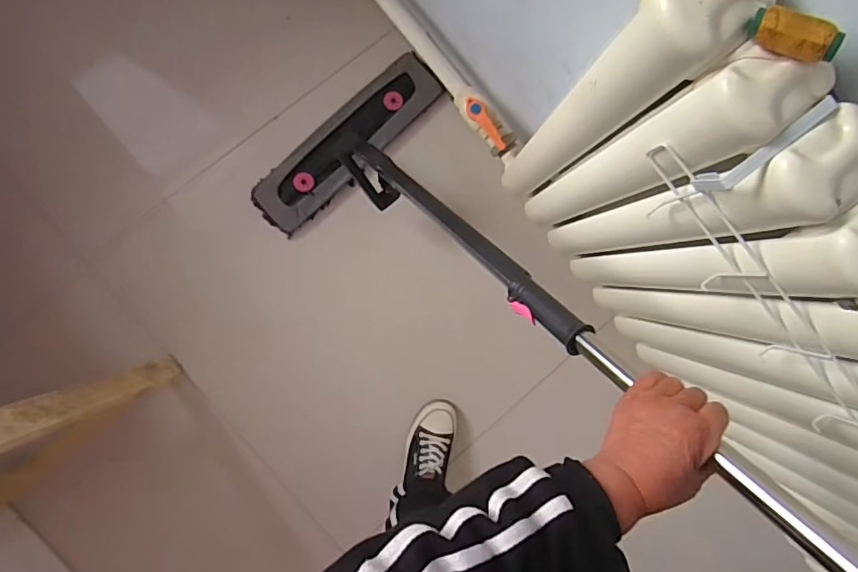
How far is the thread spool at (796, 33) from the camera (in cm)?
34.4
